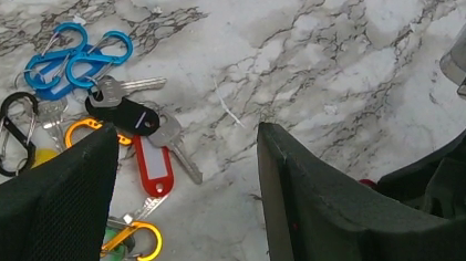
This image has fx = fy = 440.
Locate the red tag with one point.
Answer: column 152, row 166
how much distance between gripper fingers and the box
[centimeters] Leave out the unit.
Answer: not in view
Can you see the orange clip? Answer yes or no.
Answer: yes
Side of the black tag at column 122, row 114 with respect to the end effector: left or right?
Answer: left
